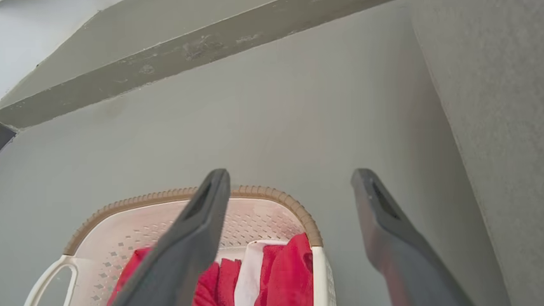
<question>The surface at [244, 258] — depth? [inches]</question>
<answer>14.3</answer>
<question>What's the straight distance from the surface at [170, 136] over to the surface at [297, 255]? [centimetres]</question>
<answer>37.3</answer>
